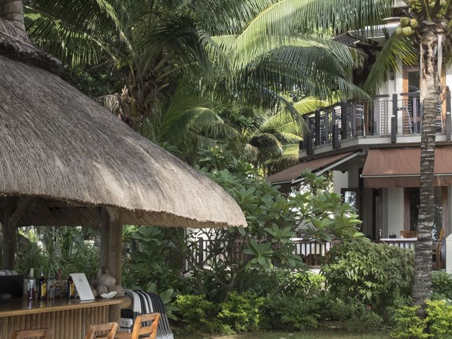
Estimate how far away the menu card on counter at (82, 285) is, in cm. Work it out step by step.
Edge pixels: (77, 272), (88, 301)
True size: about 33.8 cm
Apparent size = sqrt((88 - 77)^2 + (301 - 272)^2) = 31 px
Focal length: about 690 px
Distance = focal length * true size / apparent size = 690 * 33.8 / 31 = 752.3 cm
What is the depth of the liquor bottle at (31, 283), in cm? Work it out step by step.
Edge pixels: (30, 268), (30, 302)
True size: about 36.9 cm
Apparent size = 302 - 268 = 34 px
Distance = focal length * true size / apparent size = 690 * 36.9 / 34 = 748.9 cm
